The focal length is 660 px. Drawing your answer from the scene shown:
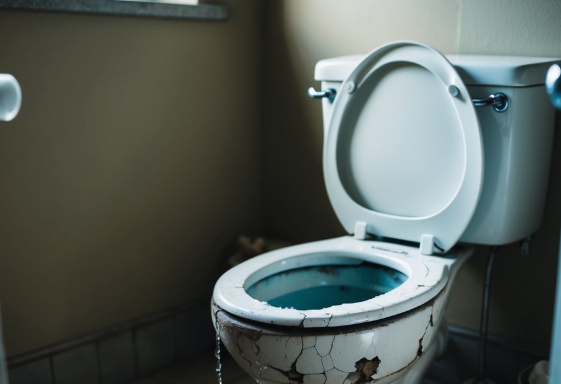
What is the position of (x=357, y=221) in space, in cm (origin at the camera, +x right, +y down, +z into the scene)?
(17, 7, 148)

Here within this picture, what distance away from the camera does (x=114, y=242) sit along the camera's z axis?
5.48ft

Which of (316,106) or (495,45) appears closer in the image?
(495,45)

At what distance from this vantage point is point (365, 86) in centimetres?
143

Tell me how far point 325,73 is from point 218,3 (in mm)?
462

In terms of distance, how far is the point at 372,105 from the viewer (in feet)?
4.68

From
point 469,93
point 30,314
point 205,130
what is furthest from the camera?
point 205,130

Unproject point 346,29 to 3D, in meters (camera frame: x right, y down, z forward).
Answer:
(0.17, -0.43, 1.72)

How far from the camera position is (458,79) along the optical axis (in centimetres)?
126

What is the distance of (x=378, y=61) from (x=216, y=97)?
594 mm

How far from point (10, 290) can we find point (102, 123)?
17.4 inches

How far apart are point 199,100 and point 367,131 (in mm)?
547

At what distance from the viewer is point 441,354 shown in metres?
1.55

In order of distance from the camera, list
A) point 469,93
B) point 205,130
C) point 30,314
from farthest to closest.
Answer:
point 205,130 → point 30,314 → point 469,93

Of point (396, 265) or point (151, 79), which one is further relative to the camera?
point (151, 79)

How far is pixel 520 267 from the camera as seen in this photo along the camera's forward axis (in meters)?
1.51

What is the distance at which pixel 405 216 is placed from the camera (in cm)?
143

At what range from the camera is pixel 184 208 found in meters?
1.81

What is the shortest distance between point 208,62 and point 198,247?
1.70 feet

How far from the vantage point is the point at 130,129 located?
1645mm

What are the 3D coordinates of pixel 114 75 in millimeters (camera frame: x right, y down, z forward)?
(-401, -284, 1593)

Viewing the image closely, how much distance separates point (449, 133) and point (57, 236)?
93 cm

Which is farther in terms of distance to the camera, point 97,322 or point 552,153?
point 97,322
